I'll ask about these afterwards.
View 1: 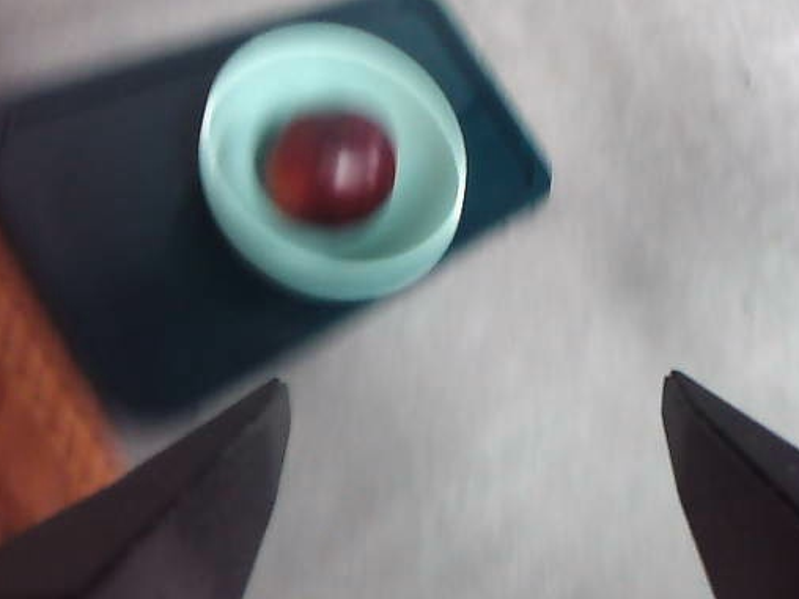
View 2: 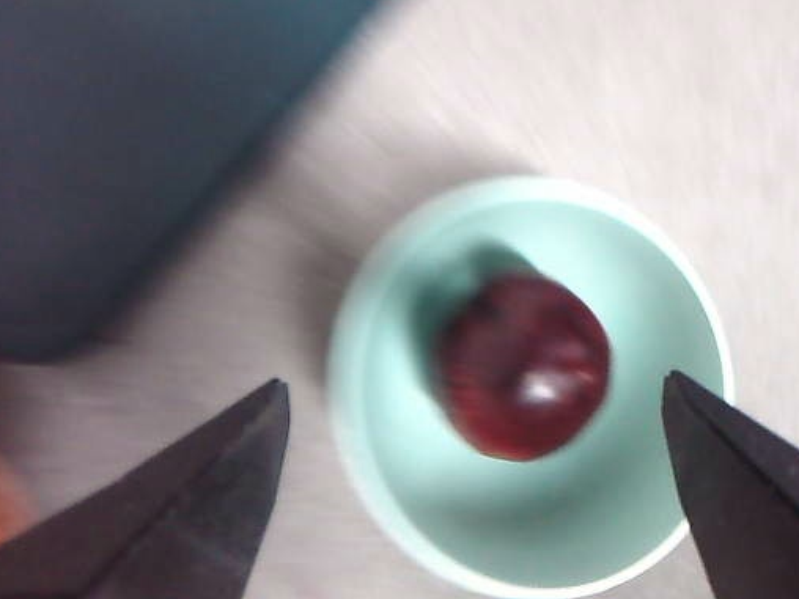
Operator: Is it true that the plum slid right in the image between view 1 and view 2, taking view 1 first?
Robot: yes
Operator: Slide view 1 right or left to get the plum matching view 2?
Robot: right
